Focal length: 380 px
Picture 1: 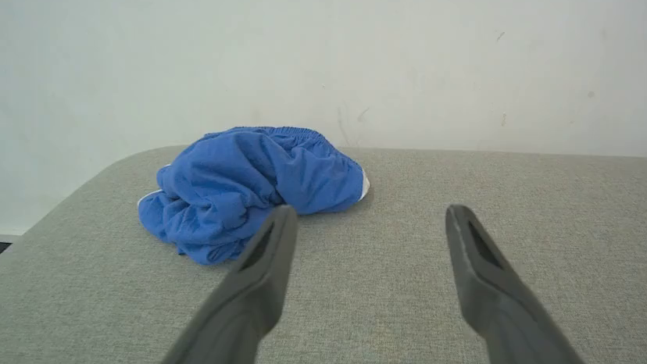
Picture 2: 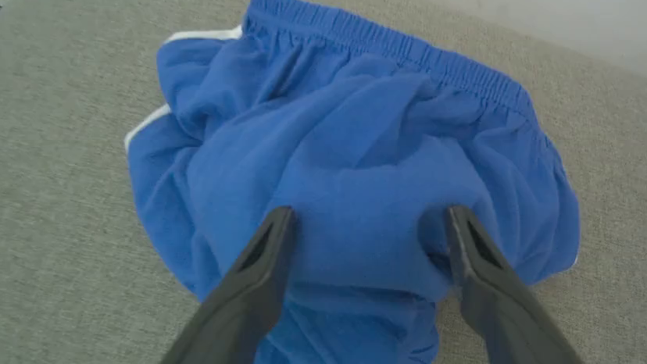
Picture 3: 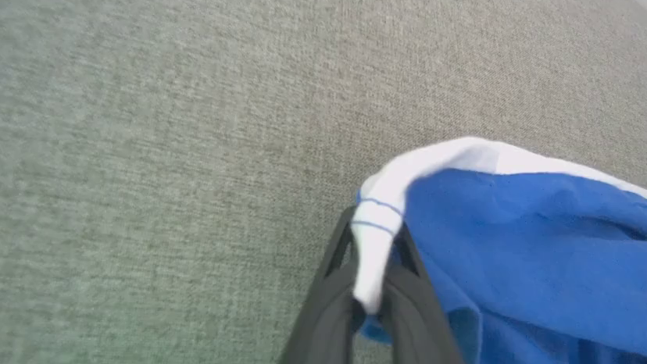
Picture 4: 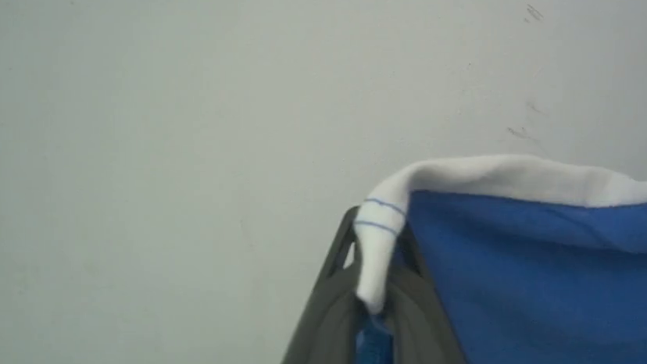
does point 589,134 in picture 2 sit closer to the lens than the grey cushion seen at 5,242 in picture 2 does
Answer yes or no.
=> No.
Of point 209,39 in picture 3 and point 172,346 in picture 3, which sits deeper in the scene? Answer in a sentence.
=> Measured from the camera, the farther of point 209,39 in picture 3 and point 172,346 in picture 3 is point 209,39 in picture 3.
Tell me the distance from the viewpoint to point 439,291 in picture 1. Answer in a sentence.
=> The distance from the camera to point 439,291 in picture 1 is 26.8 cm.
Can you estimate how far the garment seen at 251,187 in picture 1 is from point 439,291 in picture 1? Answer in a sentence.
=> Point 439,291 in picture 1 and the garment seen at 251,187 in picture 1 sit about 16.0 cm from each other.
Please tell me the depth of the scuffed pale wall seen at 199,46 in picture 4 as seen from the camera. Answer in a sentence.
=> The distance between the lens and the scuffed pale wall seen at 199,46 in picture 4 is 30.2 cm.
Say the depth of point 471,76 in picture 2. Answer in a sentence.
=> The estimated depth of point 471,76 in picture 2 from the camera is 16.4 cm.
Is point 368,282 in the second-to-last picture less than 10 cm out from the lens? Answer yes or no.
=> Yes.
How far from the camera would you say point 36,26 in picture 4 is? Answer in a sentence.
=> From the lens, point 36,26 in picture 4 is about 31.3 cm away.
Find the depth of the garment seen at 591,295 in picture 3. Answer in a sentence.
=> The camera is separated from the garment seen at 591,295 in picture 3 by 12.2 cm.
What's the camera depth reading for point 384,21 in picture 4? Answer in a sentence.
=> Relative to the camera, point 384,21 in picture 4 sits at a depth of 27.8 cm.
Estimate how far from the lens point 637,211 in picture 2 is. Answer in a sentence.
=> Measured from the camera, point 637,211 in picture 2 is 21.8 cm away.
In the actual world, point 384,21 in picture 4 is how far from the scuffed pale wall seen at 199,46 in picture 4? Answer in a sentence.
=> The direct distance between point 384,21 in picture 4 and the scuffed pale wall seen at 199,46 in picture 4 works out to 13.9 cm.
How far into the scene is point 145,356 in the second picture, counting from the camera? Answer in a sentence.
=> By my estimate, point 145,356 in the second picture is 18.2 cm from the camera.
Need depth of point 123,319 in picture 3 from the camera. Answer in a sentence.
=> The z-distance from the camera to point 123,319 in picture 3 is 10.6 cm.
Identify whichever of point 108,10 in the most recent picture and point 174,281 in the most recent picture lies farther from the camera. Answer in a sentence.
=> Between point 108,10 in the most recent picture and point 174,281 in the most recent picture, the object deeper in the scene is point 174,281 in the most recent picture.
